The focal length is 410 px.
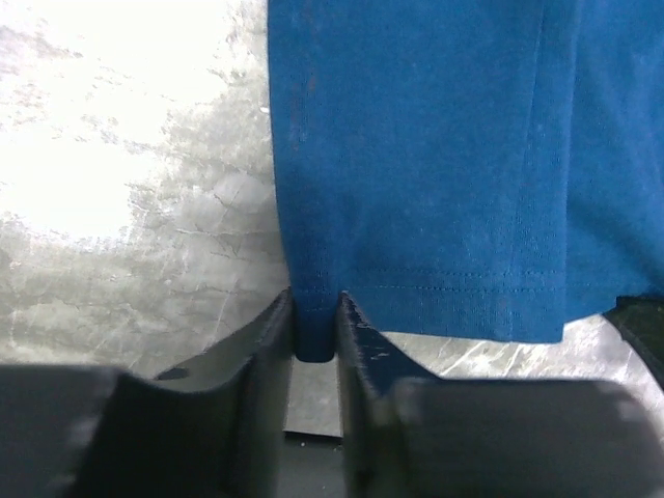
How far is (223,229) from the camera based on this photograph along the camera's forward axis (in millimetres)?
137

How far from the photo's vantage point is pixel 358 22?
128 millimetres

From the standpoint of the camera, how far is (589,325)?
0.685 feet

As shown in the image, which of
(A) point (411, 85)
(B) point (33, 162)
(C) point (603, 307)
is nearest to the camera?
(B) point (33, 162)

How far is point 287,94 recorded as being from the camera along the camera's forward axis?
0.424 feet

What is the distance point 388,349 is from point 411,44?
0.332 feet

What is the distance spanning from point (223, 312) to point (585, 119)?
0.15 m

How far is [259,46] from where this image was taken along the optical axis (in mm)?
125

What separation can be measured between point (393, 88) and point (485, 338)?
3.91 inches

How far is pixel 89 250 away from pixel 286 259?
0.06 meters

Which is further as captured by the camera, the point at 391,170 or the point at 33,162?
the point at 391,170

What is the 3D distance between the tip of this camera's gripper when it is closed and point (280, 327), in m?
0.04

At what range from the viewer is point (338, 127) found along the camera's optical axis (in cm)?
13.6

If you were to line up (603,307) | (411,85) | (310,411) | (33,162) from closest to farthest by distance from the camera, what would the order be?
(33,162)
(411,85)
(310,411)
(603,307)

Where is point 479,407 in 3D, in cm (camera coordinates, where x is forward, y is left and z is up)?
(3.1, -1.2, -1.2)

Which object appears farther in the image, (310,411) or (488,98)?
(310,411)

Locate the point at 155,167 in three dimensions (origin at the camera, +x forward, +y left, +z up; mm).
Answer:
(125, 54, 26)

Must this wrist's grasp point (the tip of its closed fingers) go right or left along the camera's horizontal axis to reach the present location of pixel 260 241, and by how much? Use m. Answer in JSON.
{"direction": "left", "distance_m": 0.018}

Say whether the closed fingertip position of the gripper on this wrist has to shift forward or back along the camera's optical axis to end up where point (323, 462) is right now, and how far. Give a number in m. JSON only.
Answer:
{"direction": "forward", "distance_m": 0.028}

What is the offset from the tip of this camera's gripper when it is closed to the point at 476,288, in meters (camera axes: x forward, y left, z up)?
(0.002, -0.061, 0.004)

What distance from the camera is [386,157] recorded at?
142 millimetres

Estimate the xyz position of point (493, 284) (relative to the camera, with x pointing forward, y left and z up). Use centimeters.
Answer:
(15.1, -6.1, -1.2)

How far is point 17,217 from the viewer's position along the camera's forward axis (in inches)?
4.64

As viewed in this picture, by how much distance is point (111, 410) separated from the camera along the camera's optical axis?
0.03m

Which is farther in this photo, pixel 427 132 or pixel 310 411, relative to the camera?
pixel 310 411

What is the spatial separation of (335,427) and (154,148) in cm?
13.3

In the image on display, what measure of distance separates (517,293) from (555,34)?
0.09m
